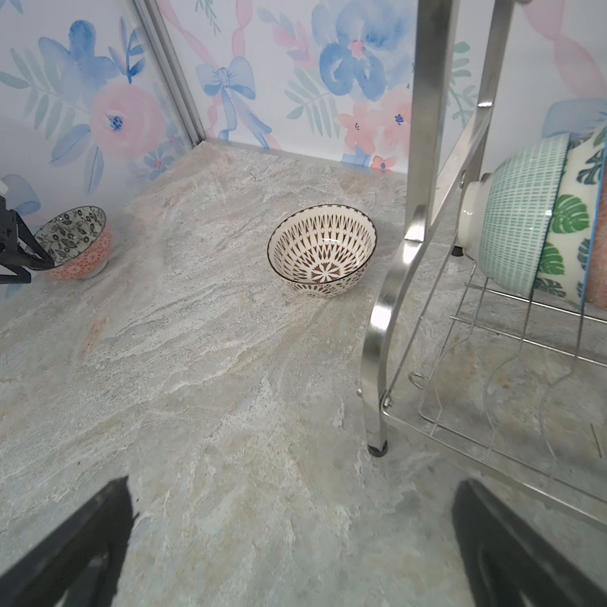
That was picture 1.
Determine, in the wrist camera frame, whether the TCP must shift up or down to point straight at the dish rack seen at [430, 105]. Up
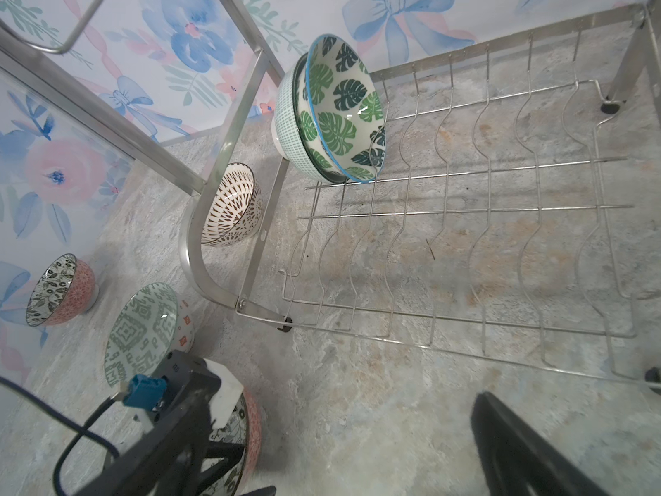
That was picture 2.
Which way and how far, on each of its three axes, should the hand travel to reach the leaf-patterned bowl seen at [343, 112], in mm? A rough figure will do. 6 millimeters to the right, 76 millimeters up, 274 millimeters forward
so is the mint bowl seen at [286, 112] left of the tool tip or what Yep
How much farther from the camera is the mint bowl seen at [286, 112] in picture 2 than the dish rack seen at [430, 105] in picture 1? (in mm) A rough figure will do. 92 millimeters
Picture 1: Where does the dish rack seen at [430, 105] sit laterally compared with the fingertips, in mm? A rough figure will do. 61 millimeters to the right
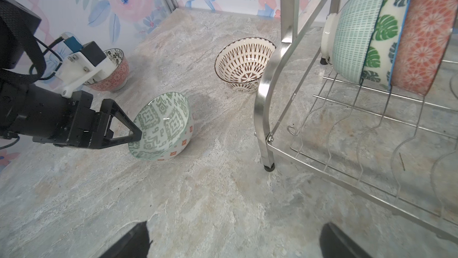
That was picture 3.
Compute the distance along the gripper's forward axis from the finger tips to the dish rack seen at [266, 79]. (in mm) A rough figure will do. 110 millimeters
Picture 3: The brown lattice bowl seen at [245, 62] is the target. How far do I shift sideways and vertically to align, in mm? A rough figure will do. 26 millimeters to the right, 33 millimeters up
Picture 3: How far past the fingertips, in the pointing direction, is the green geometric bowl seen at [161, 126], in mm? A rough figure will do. 249 millimeters
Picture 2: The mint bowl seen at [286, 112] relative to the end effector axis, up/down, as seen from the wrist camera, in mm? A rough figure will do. 78 millimeters up
